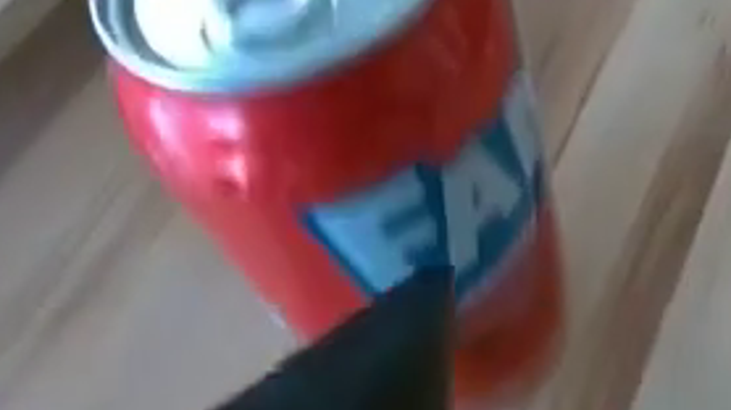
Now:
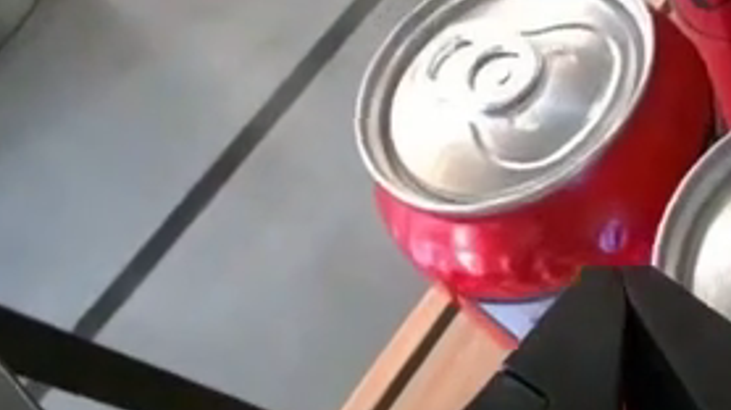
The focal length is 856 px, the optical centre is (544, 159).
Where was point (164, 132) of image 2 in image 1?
out of view
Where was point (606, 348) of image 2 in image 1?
on the gripper
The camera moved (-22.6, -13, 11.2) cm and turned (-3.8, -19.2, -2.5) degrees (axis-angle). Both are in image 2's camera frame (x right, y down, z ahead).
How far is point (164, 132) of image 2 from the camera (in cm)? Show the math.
In image 1: out of view, so can't triangulate
Depth by eye: about 184.9 cm
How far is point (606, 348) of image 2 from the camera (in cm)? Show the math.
In image 1: it moves with the camera, so can't triangulate
Depth by eye: about 8.0 cm
